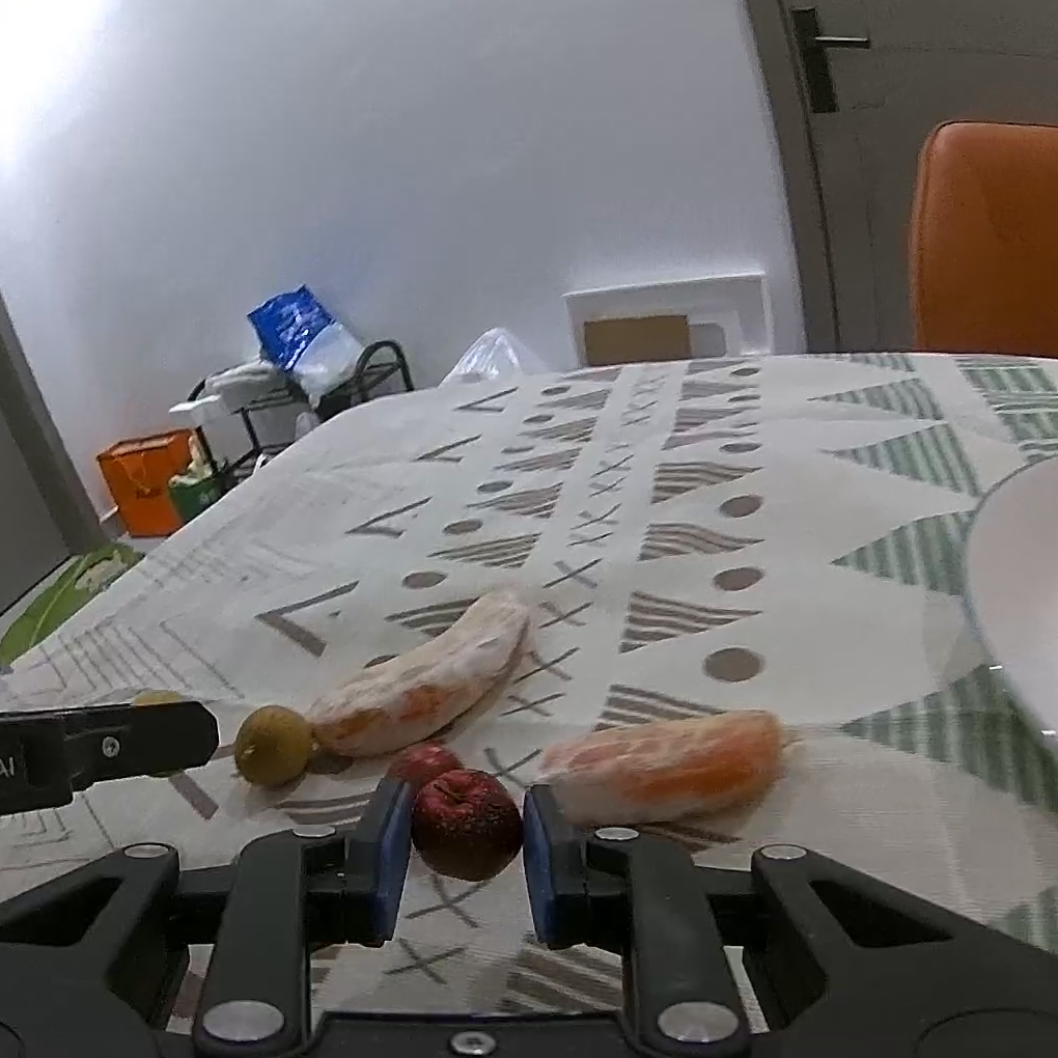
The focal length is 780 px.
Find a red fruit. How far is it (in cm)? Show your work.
Pixel: (464, 825)
Opposite edges: (466, 770), (466, 880)
Span in pixels = 880 - 770 = 110 px
True span ≈ 1.9 cm
Depth = focal length × true span / span in pixels = 780 × 1.9 / 110 = 13.5 cm
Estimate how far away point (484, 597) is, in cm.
28.7
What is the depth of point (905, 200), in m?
1.21
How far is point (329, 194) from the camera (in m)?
1.70
